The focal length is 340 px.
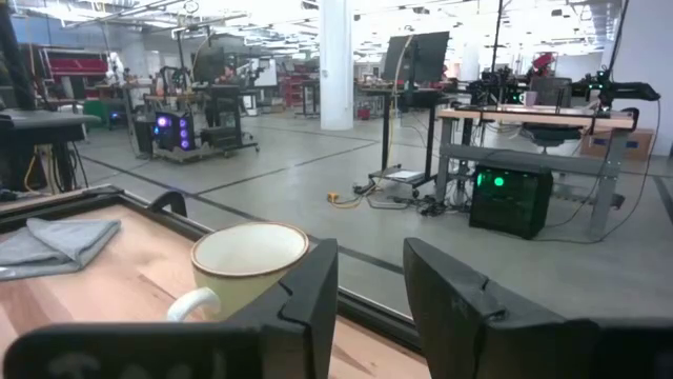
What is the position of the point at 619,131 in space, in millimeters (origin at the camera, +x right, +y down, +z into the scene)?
(1778, -379, 2123)

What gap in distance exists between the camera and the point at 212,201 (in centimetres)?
307.5

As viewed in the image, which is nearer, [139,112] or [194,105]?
[194,105]

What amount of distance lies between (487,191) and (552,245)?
0.545 meters

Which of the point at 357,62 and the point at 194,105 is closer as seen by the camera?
the point at 194,105

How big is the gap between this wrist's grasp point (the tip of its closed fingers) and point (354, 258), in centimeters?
206.8

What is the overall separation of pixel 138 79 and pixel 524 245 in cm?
554.4

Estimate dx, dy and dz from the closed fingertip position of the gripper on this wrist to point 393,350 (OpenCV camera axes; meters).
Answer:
(0.043, 0.133, 0.216)

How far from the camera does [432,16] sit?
15.067ft

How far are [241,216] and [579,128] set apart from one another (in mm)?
2628

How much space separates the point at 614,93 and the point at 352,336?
278.2 centimetres

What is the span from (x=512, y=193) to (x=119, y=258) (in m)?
2.420

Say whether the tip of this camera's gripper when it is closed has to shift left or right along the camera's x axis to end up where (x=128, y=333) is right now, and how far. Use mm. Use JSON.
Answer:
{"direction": "left", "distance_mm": 32}

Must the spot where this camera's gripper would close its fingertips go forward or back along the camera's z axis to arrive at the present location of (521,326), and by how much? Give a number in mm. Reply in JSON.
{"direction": "back", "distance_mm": 59}

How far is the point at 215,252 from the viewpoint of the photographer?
289 millimetres

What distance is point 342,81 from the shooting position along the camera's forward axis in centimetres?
554.9

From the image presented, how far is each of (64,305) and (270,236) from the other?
282 millimetres

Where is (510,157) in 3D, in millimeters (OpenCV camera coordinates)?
(1230, -241, 2412)

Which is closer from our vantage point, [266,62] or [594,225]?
[594,225]

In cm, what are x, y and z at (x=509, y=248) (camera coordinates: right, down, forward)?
(113.3, 37.9, 223.5)

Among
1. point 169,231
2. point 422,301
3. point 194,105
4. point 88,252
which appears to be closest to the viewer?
point 422,301

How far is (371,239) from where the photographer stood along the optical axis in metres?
2.381

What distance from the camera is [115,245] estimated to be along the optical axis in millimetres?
527

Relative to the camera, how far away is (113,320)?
36.7 centimetres

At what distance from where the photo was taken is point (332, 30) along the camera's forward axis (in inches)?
205.83

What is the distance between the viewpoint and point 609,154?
7.269 feet

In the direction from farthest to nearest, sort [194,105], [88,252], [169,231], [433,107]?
[194,105] → [433,107] → [169,231] → [88,252]
